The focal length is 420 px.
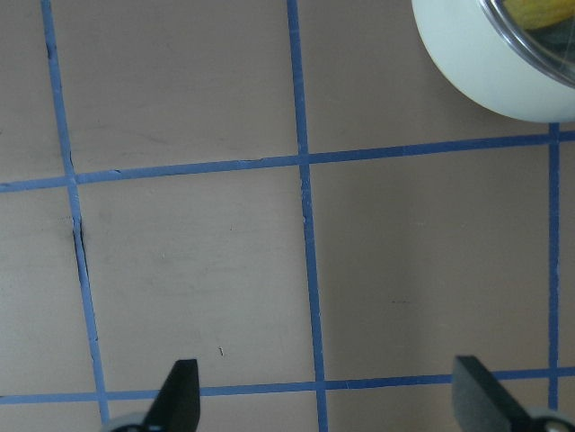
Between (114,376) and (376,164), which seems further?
(114,376)

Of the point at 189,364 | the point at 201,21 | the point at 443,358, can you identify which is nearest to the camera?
the point at 189,364

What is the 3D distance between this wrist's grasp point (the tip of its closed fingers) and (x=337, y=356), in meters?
0.29

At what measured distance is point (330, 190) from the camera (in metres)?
0.41

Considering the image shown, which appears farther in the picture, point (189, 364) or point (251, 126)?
point (251, 126)

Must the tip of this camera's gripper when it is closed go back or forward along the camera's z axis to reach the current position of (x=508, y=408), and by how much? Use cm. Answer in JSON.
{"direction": "back", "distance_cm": 5.0}

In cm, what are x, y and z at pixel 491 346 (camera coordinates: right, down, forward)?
(20.5, 13.5, 42.5)

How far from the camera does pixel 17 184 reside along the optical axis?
0.43 m

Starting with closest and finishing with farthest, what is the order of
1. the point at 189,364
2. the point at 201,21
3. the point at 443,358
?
the point at 189,364
the point at 201,21
the point at 443,358

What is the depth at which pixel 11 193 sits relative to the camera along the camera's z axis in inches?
16.96

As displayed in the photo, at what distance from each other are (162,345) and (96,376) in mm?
84

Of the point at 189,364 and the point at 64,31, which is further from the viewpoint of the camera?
the point at 64,31

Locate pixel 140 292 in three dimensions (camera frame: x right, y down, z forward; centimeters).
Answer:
(-15.9, 8.2, 43.8)

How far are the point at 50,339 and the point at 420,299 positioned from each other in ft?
1.30

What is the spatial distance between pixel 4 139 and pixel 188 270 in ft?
0.76

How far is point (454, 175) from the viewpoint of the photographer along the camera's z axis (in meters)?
0.41

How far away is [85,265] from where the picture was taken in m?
0.44

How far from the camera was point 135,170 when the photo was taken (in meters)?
0.42

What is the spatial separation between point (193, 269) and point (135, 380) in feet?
0.47

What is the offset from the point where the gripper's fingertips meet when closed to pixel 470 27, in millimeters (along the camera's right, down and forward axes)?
(112, -188, 126)

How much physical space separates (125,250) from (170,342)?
0.11m

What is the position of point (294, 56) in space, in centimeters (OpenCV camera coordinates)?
(0.3, -15.2, 39.8)

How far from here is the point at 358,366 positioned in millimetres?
435

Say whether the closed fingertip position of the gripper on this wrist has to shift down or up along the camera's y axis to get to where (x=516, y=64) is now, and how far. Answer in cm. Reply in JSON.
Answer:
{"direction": "up", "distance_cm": 16.1}

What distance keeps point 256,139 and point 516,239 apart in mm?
275

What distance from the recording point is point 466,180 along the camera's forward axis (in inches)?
15.94

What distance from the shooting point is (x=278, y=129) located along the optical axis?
1.339 ft
